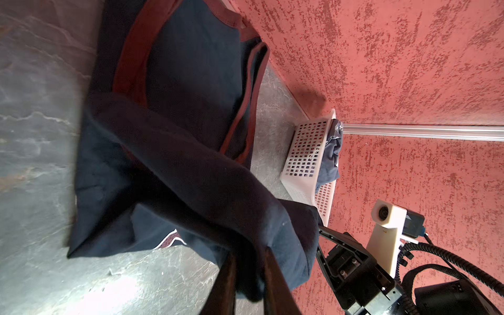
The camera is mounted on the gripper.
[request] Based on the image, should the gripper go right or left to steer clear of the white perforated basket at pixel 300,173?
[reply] Left
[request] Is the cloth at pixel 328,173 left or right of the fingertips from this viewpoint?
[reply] Right
